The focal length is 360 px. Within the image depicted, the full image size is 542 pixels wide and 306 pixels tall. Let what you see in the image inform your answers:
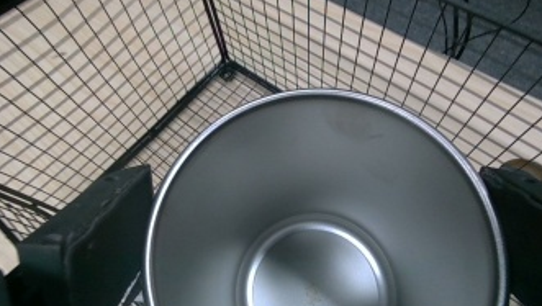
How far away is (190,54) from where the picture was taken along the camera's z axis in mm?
357

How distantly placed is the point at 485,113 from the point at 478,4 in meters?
1.076

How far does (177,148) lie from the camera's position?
31.4cm

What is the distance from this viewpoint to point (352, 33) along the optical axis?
1.153ft

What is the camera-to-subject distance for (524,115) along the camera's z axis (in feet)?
0.973

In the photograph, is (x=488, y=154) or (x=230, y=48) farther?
(x=230, y=48)

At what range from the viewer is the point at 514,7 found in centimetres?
111.7

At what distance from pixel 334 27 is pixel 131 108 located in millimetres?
213

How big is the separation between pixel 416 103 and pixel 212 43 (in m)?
0.208

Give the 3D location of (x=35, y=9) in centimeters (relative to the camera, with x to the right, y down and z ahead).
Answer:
(-26.7, -16.3, 41.0)

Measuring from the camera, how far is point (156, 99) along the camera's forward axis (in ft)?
1.108

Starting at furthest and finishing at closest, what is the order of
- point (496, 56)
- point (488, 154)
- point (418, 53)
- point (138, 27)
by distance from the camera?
point (496, 56)
point (138, 27)
point (418, 53)
point (488, 154)

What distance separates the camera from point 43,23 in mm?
400

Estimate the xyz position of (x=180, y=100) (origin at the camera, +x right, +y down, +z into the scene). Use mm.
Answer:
(-82, -48, 329)

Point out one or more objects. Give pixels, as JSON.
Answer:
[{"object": "cup", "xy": [320, 231]}]

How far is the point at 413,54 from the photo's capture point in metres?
0.334

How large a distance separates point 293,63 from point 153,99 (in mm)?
138
